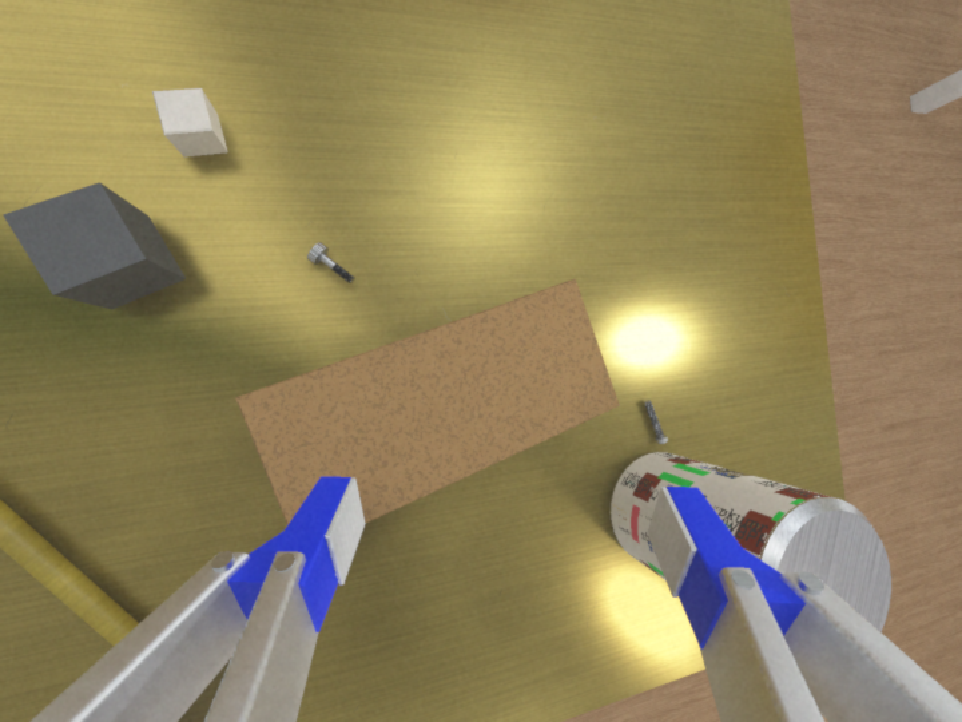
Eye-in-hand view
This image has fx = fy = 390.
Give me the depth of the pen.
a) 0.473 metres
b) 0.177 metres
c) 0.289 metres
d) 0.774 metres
b)

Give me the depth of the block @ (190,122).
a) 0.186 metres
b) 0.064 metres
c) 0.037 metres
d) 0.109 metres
a)

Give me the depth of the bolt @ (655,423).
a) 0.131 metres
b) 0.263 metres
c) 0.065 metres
b)

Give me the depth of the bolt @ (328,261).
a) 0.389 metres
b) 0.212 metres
b)

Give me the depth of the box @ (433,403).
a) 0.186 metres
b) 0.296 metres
a)

